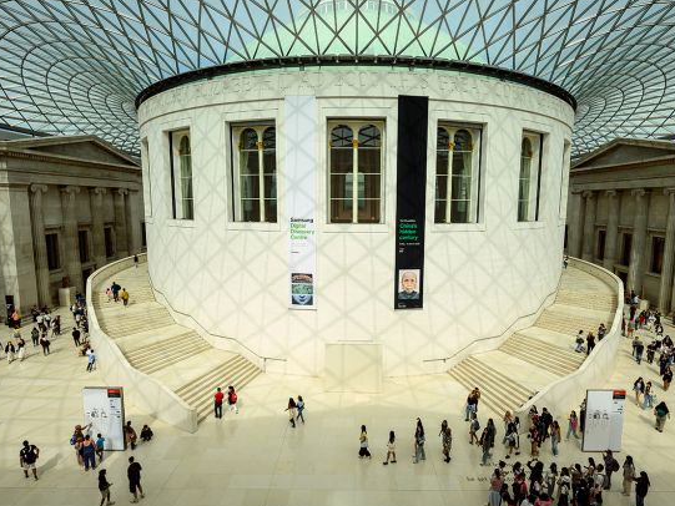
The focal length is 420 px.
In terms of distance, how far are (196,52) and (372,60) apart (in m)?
10.1

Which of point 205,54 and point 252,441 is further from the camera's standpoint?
point 205,54

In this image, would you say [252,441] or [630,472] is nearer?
[630,472]

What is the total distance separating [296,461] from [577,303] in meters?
20.2

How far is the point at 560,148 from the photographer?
2272 centimetres

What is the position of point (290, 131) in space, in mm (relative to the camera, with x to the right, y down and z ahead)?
(-2045, -5373, 18423)

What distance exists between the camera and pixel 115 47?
23.9 m

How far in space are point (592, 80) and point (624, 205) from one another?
13661 mm

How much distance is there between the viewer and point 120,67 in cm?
2700

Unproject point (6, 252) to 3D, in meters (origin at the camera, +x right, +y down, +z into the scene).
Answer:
(-22.24, -0.06, 29.16)

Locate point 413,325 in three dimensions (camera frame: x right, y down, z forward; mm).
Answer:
(3602, 3404, 19341)

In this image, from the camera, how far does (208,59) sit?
2217 centimetres

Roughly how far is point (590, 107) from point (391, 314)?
30348mm

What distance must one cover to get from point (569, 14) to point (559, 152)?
6803mm

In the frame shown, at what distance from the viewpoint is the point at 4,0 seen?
69.5 ft

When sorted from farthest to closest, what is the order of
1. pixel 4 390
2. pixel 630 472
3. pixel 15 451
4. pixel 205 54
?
pixel 205 54 → pixel 4 390 → pixel 15 451 → pixel 630 472

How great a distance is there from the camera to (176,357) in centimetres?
1980

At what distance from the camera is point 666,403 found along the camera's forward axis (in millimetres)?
16427

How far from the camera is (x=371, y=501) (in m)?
11.1

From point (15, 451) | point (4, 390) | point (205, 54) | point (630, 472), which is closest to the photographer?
point (630, 472)

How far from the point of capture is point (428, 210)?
18.8 meters

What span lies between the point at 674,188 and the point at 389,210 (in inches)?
957
